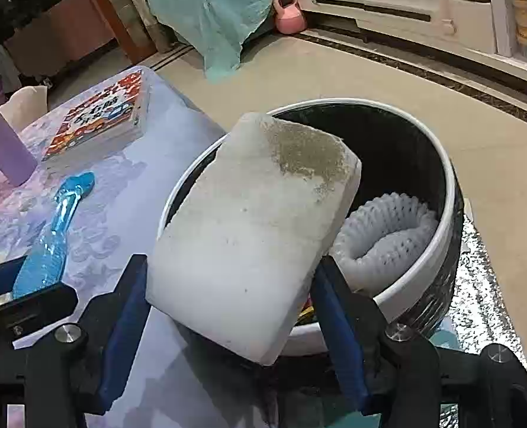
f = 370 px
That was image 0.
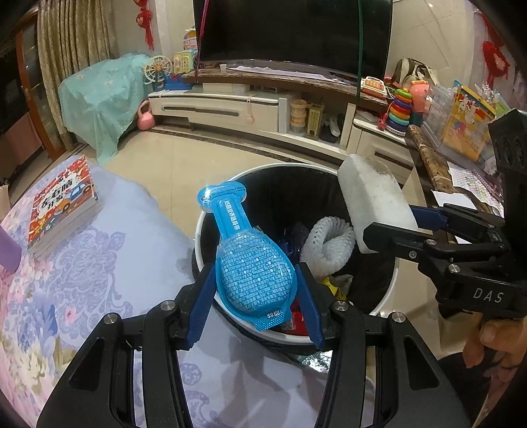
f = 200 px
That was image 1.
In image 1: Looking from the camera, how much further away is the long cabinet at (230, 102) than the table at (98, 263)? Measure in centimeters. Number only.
89.8
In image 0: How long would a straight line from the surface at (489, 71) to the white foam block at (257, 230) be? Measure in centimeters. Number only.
121.6
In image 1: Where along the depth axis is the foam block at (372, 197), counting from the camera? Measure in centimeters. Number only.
12.8
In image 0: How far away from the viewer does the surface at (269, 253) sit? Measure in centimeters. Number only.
11.2
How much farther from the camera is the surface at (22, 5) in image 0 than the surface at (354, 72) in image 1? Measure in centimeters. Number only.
177.3
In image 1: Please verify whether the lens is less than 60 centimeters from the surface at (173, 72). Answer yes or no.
No.
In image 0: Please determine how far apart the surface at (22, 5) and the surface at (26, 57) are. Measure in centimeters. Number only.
60.7
